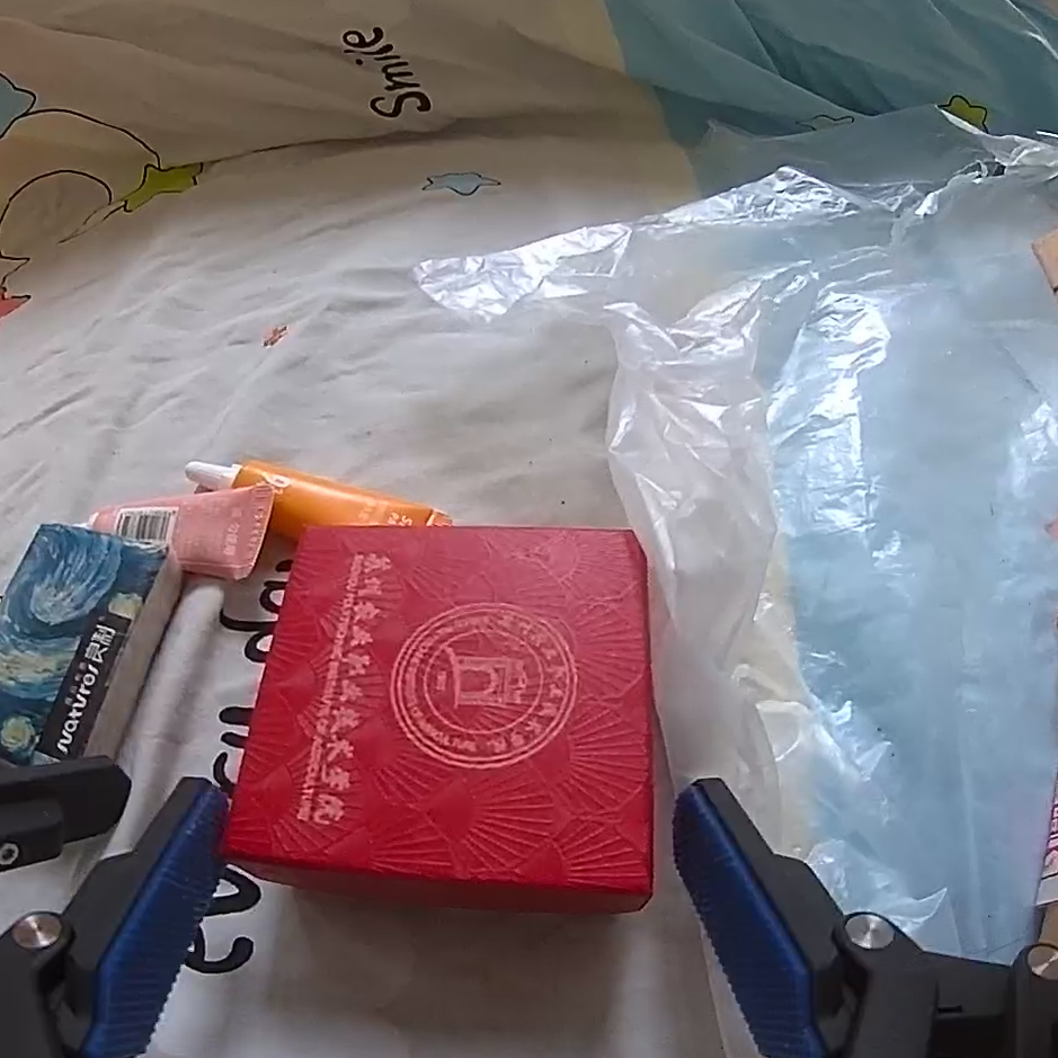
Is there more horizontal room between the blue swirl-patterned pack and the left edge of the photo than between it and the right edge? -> no
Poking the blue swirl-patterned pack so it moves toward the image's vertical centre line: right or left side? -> left
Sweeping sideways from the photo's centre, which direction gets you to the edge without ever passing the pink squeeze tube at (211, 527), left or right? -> right
